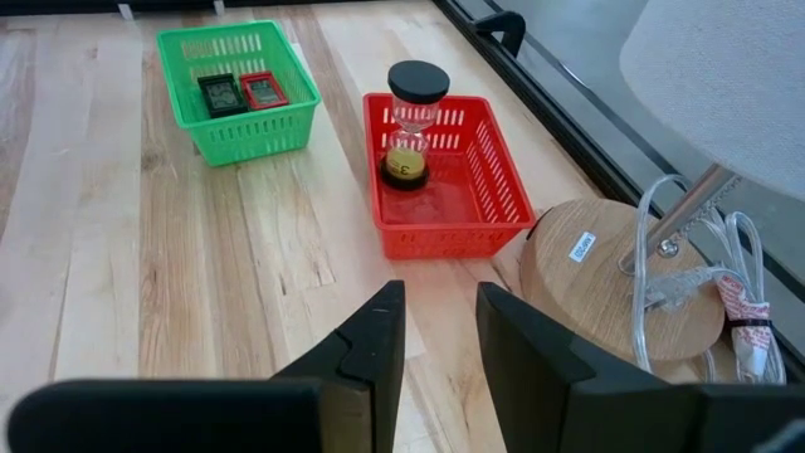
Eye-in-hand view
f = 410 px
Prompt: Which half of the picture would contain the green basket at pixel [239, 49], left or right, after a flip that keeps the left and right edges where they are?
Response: left

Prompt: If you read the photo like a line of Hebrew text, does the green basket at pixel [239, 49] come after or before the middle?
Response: after

